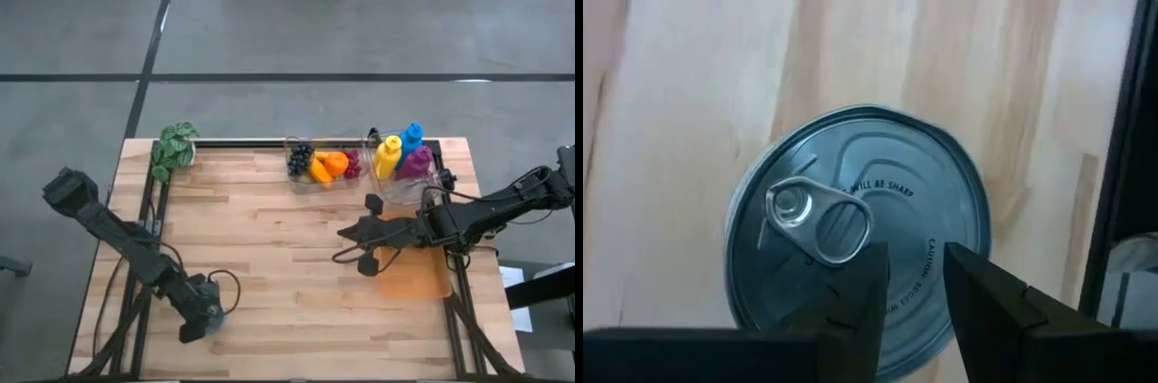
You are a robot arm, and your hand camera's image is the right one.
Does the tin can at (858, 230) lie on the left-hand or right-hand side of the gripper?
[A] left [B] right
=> A
